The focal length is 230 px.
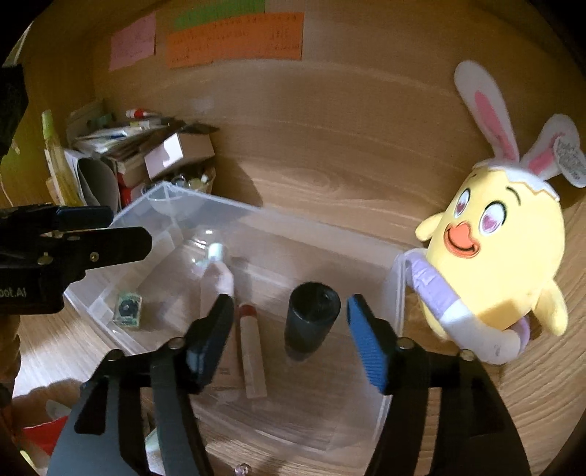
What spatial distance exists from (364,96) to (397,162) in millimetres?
84

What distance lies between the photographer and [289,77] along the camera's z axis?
0.207 meters

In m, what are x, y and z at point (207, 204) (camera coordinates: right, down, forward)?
(-0.081, -0.038, 0.212)

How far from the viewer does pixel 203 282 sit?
0.205 meters

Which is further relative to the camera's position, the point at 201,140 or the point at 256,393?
the point at 201,140

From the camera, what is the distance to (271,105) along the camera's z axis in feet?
0.773

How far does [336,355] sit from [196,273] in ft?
0.542

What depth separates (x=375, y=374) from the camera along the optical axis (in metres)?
0.074

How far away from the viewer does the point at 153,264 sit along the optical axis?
0.229 meters

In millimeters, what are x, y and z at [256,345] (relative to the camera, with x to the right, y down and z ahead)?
(-26, 82, 167)

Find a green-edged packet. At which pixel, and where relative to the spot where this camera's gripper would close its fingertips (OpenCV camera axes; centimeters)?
[126, 309], offset (-15.5, 2.7, 3.8)

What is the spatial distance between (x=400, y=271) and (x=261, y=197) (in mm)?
226

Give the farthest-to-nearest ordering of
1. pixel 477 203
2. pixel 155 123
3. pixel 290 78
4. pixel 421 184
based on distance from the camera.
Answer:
pixel 155 123
pixel 421 184
pixel 290 78
pixel 477 203

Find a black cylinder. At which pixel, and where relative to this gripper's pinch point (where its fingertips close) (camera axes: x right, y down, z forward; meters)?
[311, 322], offset (0.009, 0.000, -0.029)

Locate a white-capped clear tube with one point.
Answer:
(216,271)

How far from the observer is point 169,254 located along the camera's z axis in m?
0.247

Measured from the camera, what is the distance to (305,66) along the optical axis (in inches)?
7.63

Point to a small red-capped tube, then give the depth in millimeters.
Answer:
[251,352], 162 millimeters

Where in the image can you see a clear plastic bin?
(397, 293)

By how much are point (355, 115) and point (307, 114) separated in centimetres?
5.5

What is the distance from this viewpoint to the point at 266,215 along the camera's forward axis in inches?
7.61

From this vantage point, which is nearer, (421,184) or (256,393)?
(256,393)
